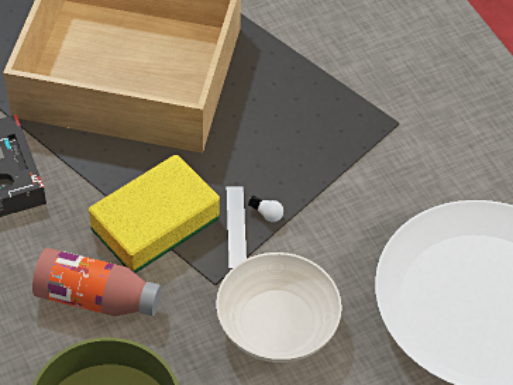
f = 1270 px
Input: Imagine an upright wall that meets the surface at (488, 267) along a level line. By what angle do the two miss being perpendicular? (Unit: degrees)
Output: 0
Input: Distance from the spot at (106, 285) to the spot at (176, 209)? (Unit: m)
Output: 0.111
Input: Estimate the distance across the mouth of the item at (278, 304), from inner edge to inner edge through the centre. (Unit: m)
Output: 0.111
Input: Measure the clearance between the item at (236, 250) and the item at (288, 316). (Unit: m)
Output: 0.014
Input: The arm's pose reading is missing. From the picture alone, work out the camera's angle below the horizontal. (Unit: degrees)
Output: 53
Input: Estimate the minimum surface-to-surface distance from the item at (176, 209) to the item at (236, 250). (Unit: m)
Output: 0.008
